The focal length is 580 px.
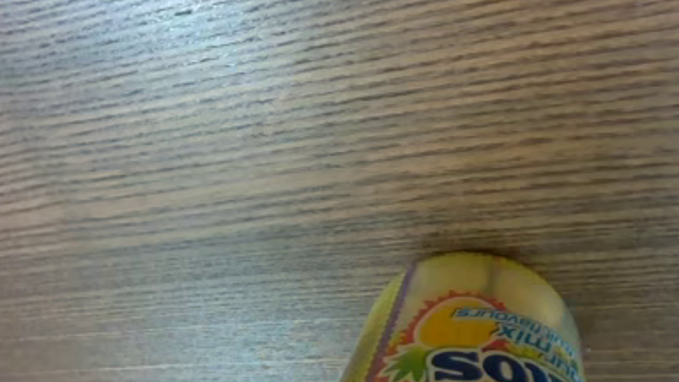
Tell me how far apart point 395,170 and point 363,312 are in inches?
1.79

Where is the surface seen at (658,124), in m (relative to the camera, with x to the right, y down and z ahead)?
(0.073, -0.015, 0.124)

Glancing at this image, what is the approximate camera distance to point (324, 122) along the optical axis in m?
0.149

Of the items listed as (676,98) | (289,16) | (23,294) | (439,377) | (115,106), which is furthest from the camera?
(23,294)

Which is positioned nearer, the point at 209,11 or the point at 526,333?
the point at 526,333

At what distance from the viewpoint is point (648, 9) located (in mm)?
118

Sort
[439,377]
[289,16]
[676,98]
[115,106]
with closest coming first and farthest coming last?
[439,377], [676,98], [289,16], [115,106]

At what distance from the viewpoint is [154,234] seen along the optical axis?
178 mm

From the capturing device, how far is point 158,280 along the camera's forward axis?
184mm

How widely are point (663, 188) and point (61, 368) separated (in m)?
0.206

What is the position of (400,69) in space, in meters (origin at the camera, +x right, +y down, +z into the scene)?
(0.015, -0.029, 0.138)

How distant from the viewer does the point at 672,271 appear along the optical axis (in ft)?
0.444

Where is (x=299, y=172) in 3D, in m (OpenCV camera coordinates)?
(-0.010, -0.005, 0.156)

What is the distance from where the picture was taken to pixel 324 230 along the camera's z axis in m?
0.160

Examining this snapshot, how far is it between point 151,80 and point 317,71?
1.82 inches

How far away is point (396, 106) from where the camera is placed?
0.465 ft

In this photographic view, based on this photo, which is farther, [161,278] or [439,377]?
[161,278]

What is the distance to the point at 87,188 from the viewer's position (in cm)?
17.8

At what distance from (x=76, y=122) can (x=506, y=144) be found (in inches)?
4.67

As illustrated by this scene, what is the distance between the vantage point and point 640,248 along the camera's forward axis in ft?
0.445

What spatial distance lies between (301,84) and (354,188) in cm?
3.0

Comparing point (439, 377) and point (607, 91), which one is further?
point (607, 91)
